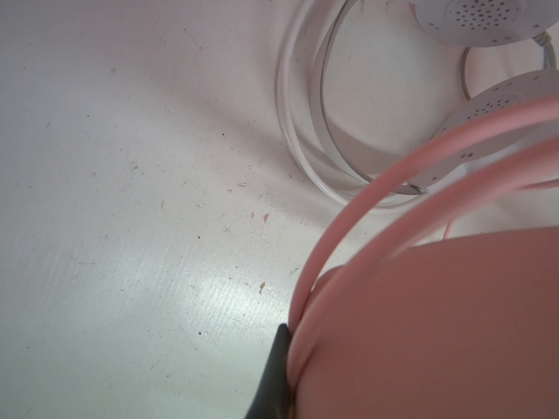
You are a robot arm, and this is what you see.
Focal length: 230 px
Query: Camera distance of the point at (238, 205)?
Result: 20.8 cm
Query: Report the point-to-point distance between the point at (95, 140) and the white headphones at pixel (472, 18).
Result: 30.5 cm
Query: Determine whether the point at (259, 59) or the point at (200, 322) is closer to the camera.
Result: the point at (259, 59)
Query: Report the depth value at the white headphones at pixel (472, 18).
Result: 17.8 cm
